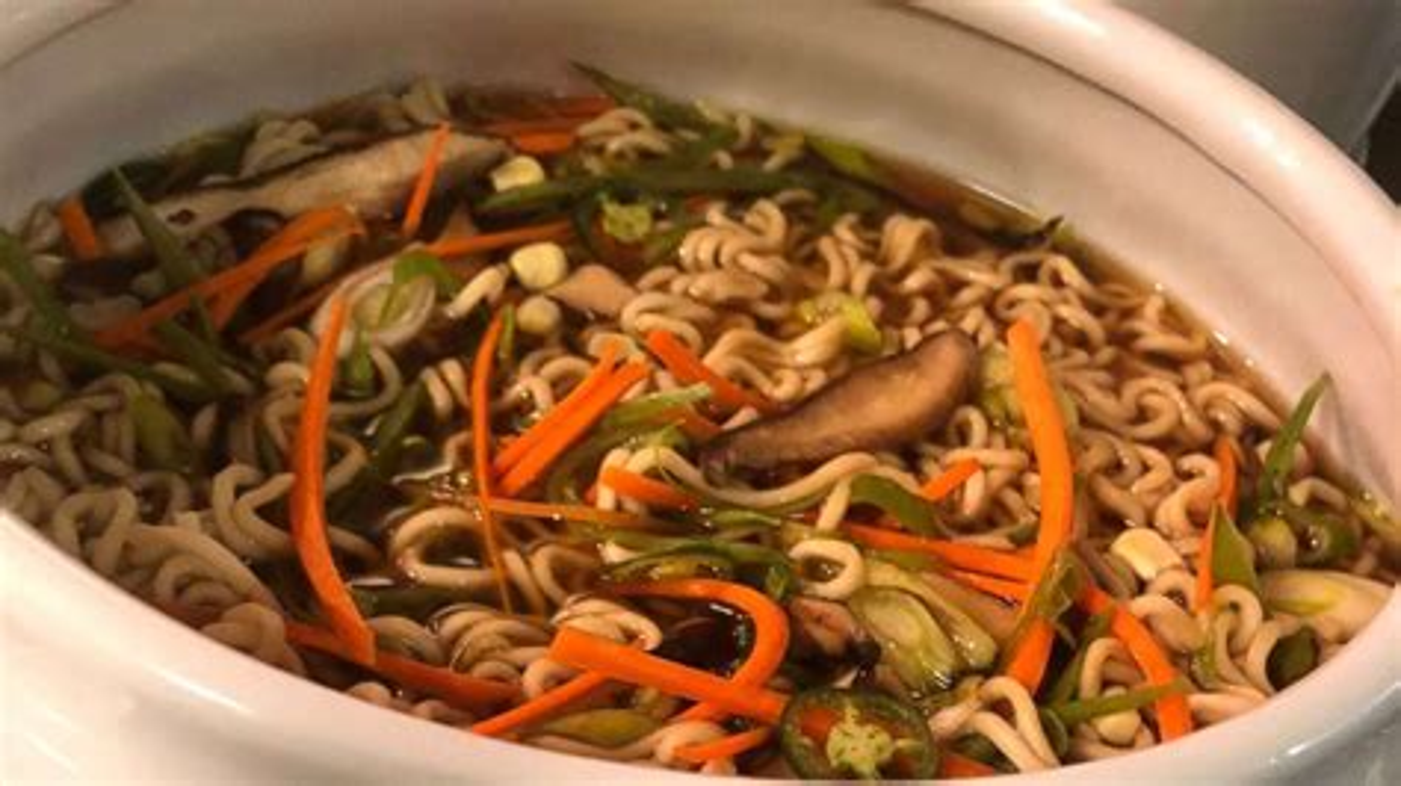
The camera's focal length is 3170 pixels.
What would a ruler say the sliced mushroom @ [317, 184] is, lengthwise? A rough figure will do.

Approximately 6 centimetres.

